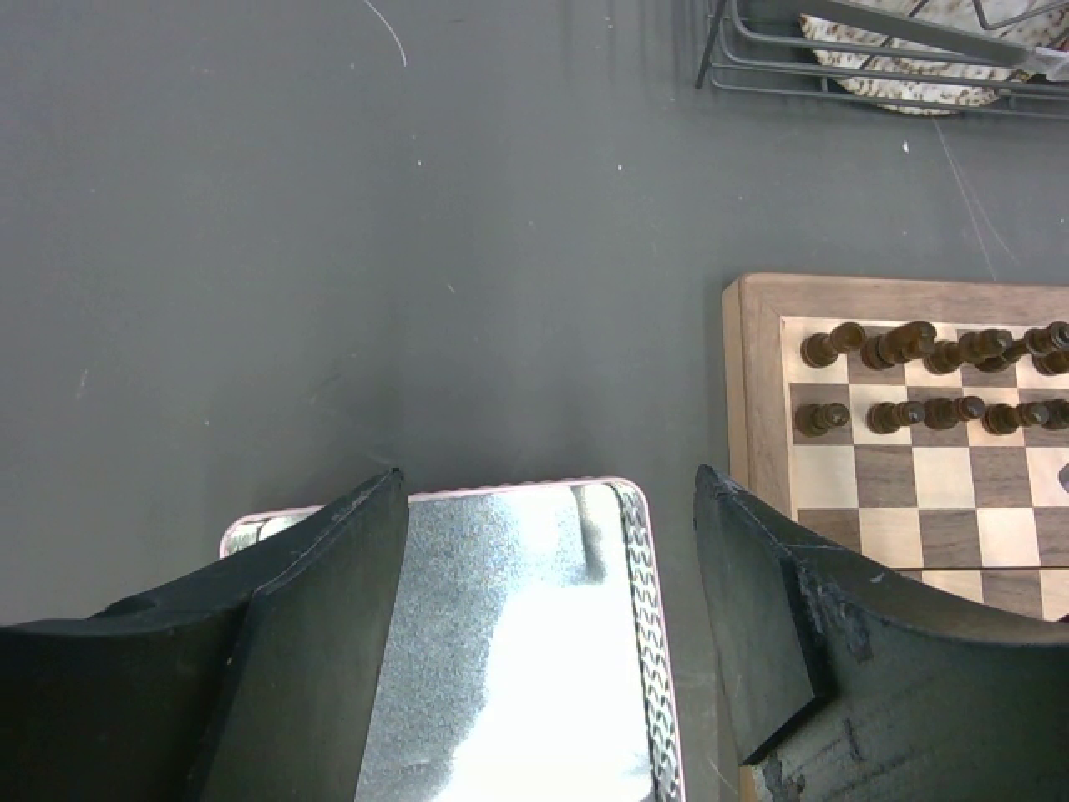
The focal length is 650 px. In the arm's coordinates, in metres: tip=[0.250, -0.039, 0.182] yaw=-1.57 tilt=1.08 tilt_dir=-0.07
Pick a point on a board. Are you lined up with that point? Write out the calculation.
Board: pixel (959, 508)
Going straight down, the gripper lands at: (506, 511)
Gap right in the image ≈ 0.217 m
Gap up in the image ≈ 0.002 m
Image right, in the arm's axes = (cos(yaw), sin(yaw)) = (cos(-1.57), sin(-1.57)) = (0.001, -1.000)
Image up, in the arm's axes = (-sin(yaw), cos(yaw)) = (1.000, 0.001)
Move = gap right × image right + gap up × image up = 0.217 × (0.001, -1.000) + 0.002 × (1.000, 0.001) = (0.002, -0.217) m
Target = tip + move = (0.250, -0.039) + (0.002, -0.217) = (0.252, -0.256) m
Length of the move = √(0.002² + (-0.217)²) = 0.217 m
Lined up (within 0.02 m)? 0.217 ≥ 0.02, so no
